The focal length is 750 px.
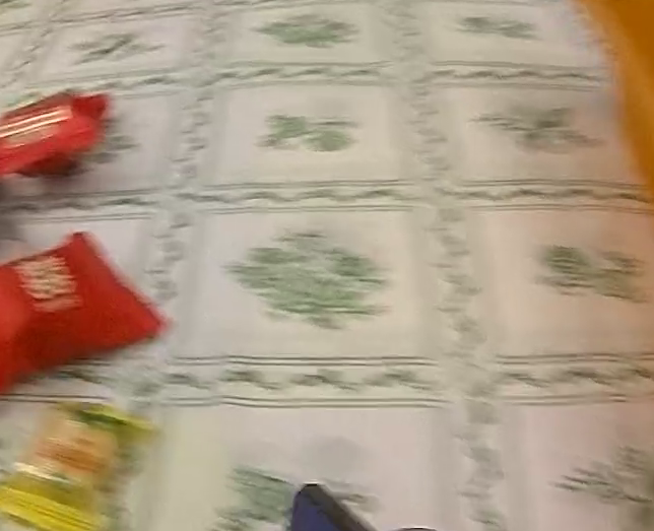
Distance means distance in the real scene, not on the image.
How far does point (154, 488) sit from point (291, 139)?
16.8cm

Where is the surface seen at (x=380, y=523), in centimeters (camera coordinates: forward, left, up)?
(19.2, -1.6, -6.6)

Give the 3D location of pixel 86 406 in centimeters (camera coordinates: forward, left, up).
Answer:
(21.5, 7.0, -4.2)

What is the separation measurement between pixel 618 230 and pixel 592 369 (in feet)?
0.228

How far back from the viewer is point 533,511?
19.3 centimetres

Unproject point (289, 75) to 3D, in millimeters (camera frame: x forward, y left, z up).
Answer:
(354, 15, 90)

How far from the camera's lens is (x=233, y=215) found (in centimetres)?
28.3

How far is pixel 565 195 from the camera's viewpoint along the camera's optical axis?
28.8 centimetres

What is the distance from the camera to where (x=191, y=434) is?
21.2 cm

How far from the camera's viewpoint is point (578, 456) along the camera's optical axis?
20.5 cm

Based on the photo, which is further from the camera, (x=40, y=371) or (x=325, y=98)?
(x=325, y=98)

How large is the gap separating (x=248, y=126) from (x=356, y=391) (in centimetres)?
14.7

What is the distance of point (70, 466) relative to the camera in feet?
0.635

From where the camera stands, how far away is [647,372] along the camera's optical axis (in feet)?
0.740

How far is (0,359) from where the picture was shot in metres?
0.205

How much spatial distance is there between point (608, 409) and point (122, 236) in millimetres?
182

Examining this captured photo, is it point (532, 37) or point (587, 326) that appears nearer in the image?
point (587, 326)

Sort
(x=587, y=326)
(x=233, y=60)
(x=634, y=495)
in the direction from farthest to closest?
(x=233, y=60) > (x=587, y=326) > (x=634, y=495)

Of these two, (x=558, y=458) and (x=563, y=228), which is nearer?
(x=558, y=458)

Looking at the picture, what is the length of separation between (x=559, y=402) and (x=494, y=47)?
21.4cm

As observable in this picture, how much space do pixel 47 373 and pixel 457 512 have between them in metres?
0.133

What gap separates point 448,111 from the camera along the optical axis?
0.331m

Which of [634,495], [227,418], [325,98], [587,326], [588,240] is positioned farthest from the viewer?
[325,98]
